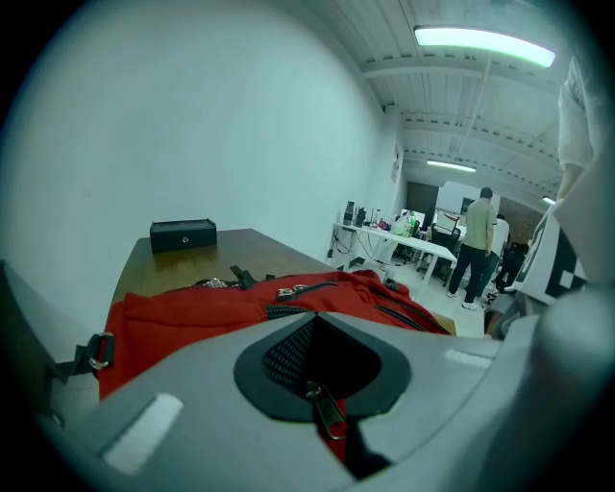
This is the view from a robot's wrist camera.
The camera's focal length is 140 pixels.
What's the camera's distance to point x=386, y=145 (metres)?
1.92 m
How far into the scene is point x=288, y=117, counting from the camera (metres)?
0.73 m
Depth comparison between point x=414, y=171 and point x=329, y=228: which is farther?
point x=414, y=171
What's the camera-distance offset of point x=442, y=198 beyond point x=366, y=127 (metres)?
1.94 m
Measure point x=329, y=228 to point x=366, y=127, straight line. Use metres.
1.43 m
